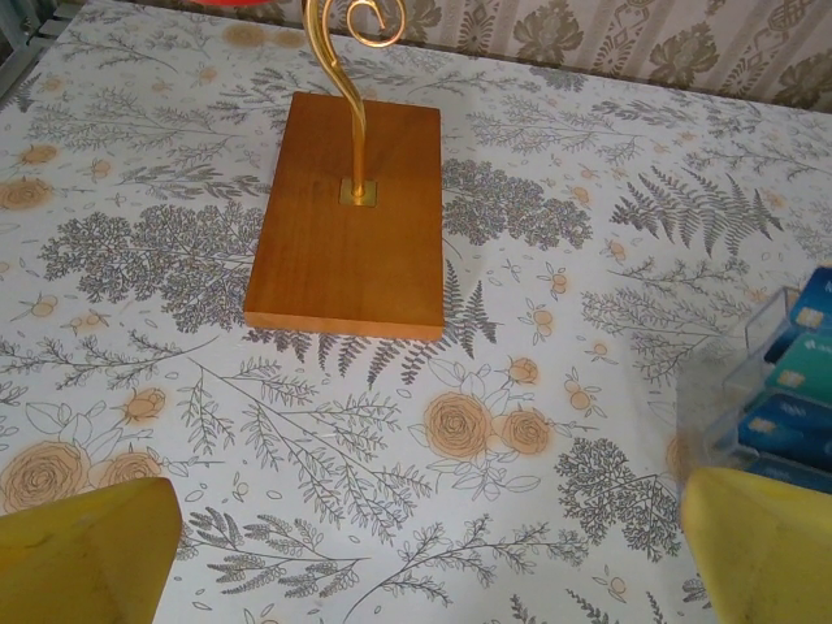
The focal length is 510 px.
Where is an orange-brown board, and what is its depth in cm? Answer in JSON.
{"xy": [339, 269], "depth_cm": 32.2}
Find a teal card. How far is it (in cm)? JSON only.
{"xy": [801, 373], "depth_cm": 25.2}
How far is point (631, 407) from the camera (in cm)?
31.7
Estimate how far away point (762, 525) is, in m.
0.073
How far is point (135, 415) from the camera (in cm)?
27.4
